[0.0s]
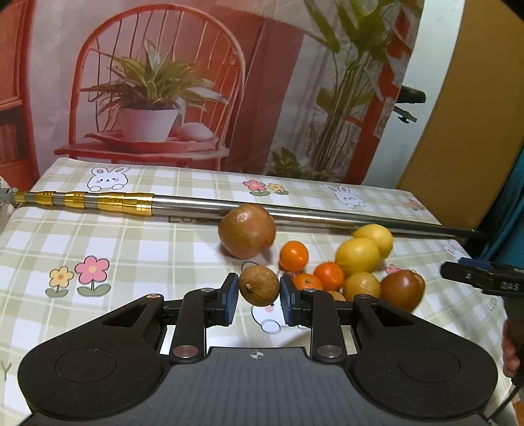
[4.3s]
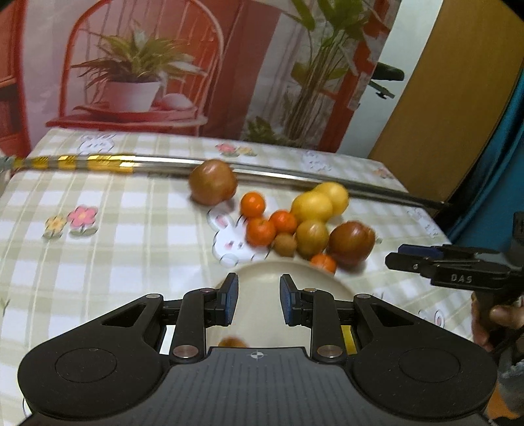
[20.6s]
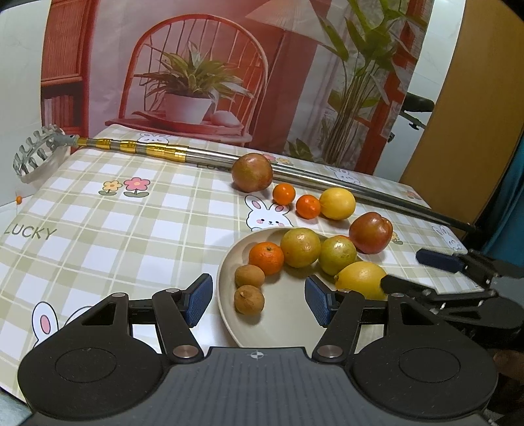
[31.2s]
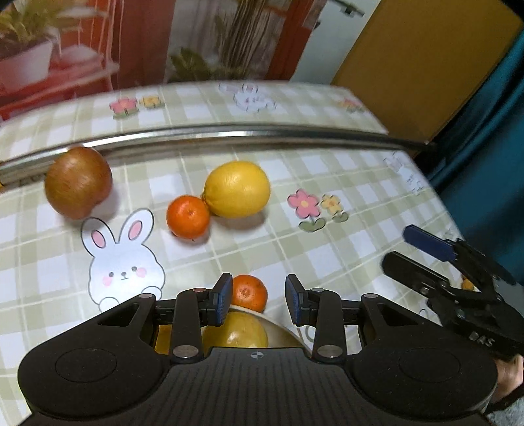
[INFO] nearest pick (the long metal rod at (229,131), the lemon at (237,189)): lemon
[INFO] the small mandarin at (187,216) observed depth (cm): 19.7
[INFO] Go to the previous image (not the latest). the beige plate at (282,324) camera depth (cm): 22.0
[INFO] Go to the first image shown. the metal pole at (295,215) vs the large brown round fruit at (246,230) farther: metal pole
